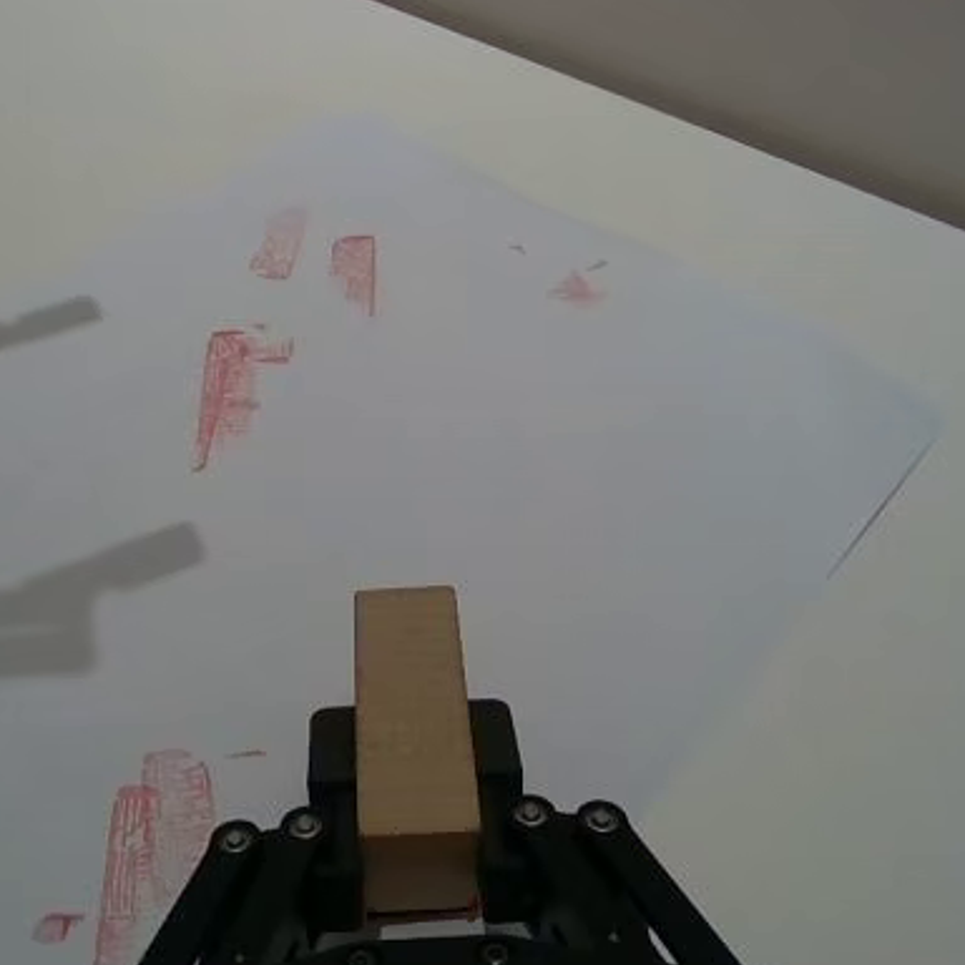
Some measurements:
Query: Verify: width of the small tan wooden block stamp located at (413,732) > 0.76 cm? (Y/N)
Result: Y.
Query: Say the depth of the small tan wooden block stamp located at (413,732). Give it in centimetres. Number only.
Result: 16
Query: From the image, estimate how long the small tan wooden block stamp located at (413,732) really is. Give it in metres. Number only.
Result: 0.05
